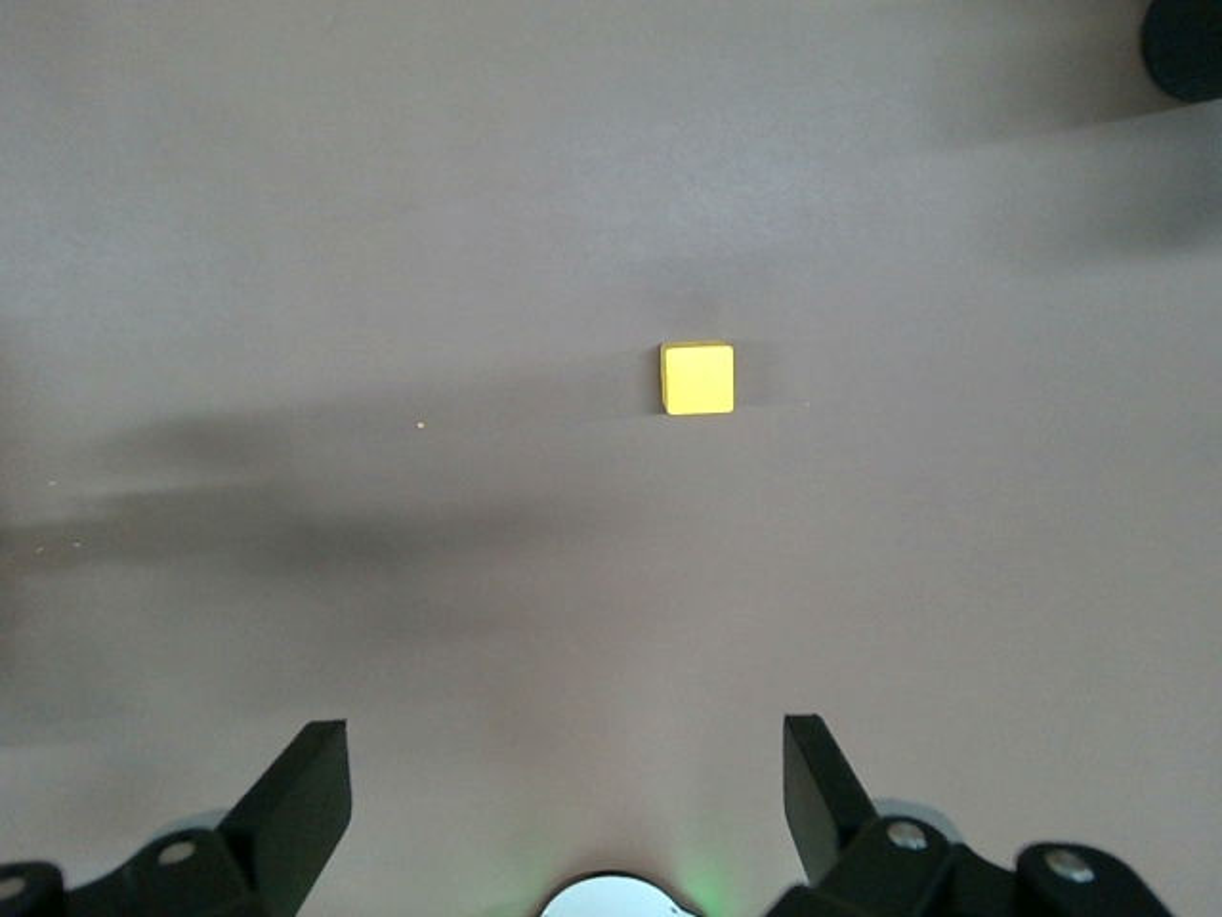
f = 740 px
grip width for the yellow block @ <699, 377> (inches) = 2.2
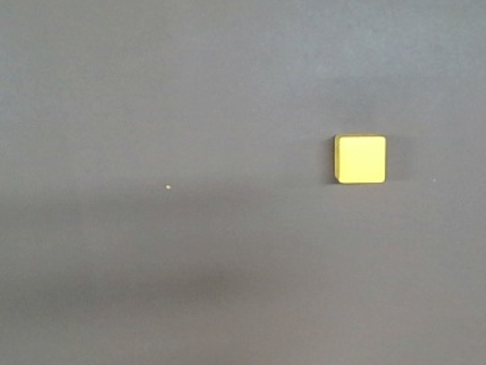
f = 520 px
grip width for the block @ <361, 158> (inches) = 2.2
